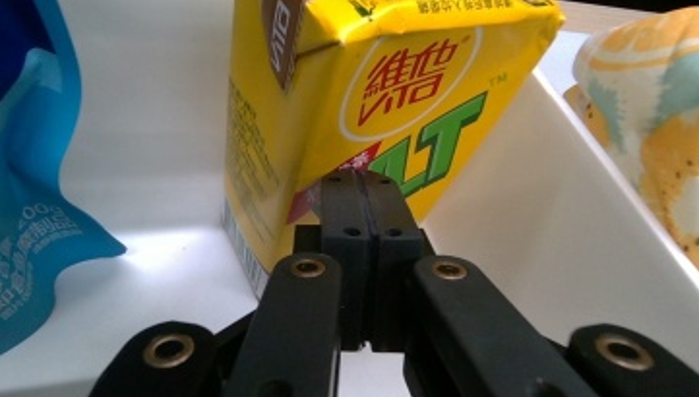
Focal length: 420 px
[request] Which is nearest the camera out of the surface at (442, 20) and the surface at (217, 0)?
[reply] surface at (442, 20)
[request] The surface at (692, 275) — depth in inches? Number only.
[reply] 3.8
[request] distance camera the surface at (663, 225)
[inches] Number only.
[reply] 4.1
